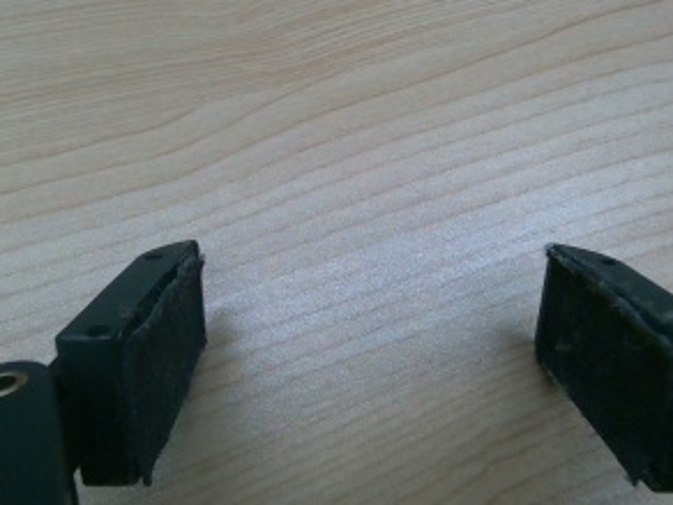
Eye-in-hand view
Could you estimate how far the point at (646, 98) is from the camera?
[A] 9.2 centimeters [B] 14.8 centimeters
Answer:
[B] 14.8 centimeters
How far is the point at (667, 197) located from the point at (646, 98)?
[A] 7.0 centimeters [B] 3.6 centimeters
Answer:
[B] 3.6 centimeters
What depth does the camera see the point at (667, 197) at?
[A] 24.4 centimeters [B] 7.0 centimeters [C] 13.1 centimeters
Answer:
[C] 13.1 centimeters
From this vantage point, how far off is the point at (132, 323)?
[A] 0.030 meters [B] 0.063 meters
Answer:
[B] 0.063 meters
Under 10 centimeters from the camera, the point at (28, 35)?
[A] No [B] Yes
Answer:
[A] No
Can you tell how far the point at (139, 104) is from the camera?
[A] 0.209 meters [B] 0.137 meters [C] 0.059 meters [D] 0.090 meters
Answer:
[B] 0.137 meters
